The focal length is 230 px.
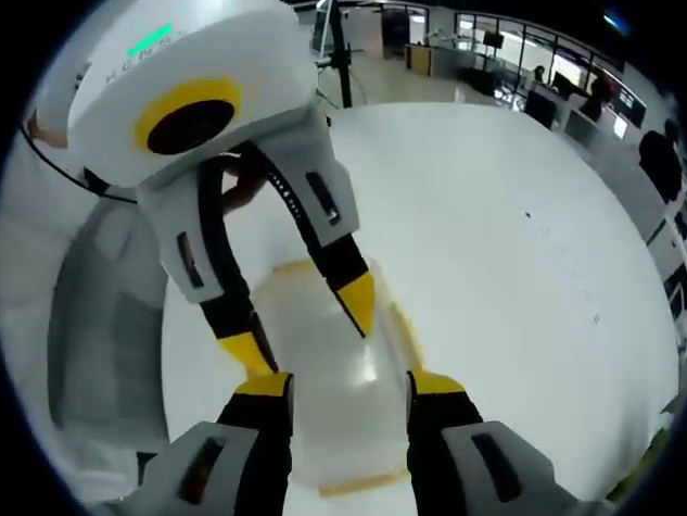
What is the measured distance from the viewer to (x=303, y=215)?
0.336 feet

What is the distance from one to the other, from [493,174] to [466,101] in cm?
351.3

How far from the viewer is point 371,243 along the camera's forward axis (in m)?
0.28

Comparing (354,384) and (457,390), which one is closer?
(457,390)

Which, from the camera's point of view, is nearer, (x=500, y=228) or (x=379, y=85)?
(x=500, y=228)

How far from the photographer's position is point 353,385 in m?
0.19

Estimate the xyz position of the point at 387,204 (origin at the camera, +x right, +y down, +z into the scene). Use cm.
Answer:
(6.3, -7.5, 31.5)

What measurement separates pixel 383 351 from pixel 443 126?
0.53m

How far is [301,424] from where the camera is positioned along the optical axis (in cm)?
17.4

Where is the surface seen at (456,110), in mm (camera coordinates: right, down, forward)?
(342, -457, 536)

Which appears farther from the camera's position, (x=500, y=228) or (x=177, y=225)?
(x=500, y=228)

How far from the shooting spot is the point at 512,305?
21.3cm

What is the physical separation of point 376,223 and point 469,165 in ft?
0.79

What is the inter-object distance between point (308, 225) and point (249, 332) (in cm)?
6.2

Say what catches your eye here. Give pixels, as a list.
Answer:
- yellow latch [360,482]

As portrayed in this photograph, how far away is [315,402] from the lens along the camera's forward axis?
0.610ft

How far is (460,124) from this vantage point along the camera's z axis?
0.47 metres

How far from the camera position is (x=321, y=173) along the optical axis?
0.10 m
